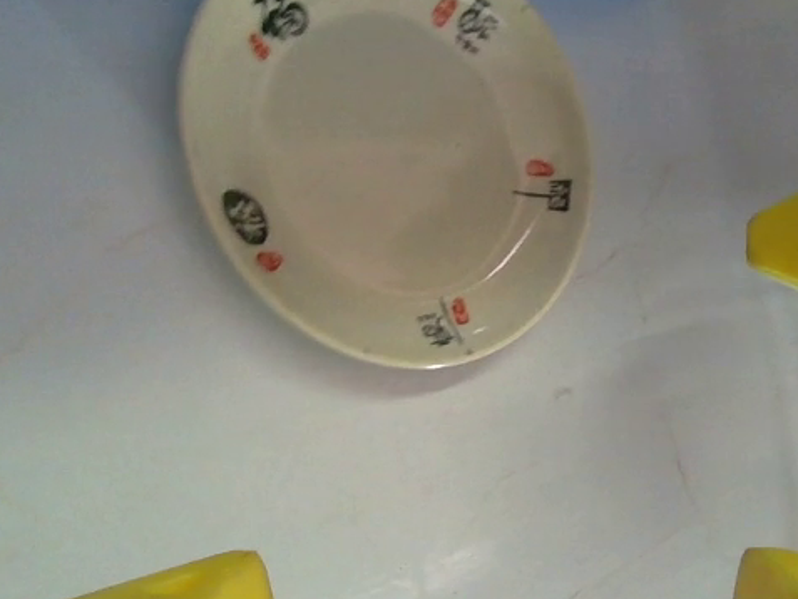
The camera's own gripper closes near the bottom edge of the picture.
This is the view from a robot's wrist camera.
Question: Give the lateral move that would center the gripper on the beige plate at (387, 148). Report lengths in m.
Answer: To be in line with the beige plate, the fingertips should slide 0.039 m left.

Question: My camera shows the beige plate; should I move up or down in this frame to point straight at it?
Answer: In image space, the end effector points at the beige plate after moving up.

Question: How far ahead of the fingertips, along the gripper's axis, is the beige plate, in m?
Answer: Depth-wise, along the approach, the beige plate lies in front of the fingers by 0.166 m.

